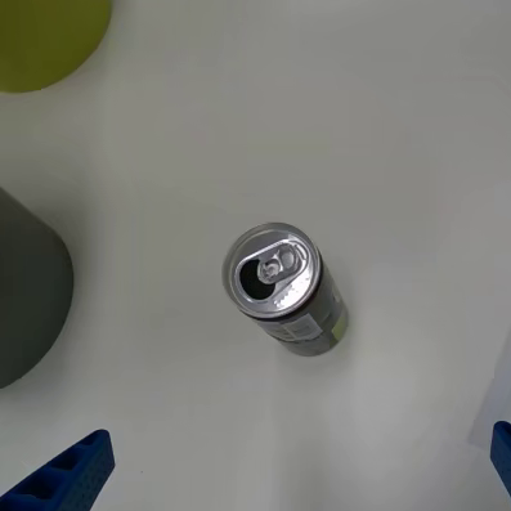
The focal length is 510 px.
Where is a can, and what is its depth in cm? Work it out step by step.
Location: (282, 279)
Edges: (256, 322), (320, 257)
Size in pixels = √((320 - 256)² + (322 - 257)²) = 91 px
Real size ≈ 4.7 cm
Depth = focal length · real size / size in pixels = 510 · 4.7 / 91 = 26.3 cm
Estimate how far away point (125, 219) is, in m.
0.418
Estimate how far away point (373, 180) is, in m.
0.379
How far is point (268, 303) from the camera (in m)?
0.257
